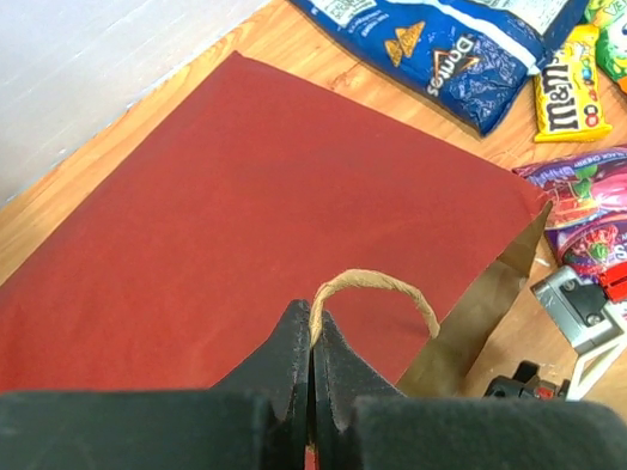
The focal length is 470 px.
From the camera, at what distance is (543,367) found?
36.1 cm

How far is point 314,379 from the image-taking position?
3.48 inches

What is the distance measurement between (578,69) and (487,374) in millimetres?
301

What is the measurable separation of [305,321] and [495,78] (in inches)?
15.42

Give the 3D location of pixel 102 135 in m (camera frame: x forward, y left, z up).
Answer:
(0.509, 0.229, 0.107)

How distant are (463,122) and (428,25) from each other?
0.319 ft

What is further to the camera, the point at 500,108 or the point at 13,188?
the point at 13,188

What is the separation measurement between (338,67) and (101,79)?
243 mm

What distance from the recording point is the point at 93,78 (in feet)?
1.536

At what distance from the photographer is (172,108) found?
50.9 centimetres

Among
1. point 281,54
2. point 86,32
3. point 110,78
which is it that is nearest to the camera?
point 86,32

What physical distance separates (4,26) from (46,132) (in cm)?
10.8

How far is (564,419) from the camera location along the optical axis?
0.033 metres

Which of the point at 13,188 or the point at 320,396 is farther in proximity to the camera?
the point at 13,188

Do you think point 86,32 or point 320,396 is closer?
point 320,396

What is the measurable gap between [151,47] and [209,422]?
528mm

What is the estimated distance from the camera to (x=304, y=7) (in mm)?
534

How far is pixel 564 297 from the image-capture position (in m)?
0.229

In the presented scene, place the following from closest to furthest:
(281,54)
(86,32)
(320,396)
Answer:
(320,396)
(86,32)
(281,54)

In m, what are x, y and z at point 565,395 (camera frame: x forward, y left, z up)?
(0.218, -0.121, -0.077)

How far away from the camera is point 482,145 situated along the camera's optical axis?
0.448 metres

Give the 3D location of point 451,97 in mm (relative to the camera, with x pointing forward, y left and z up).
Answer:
(446, -130, 129)

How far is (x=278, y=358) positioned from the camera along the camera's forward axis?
0.318 ft
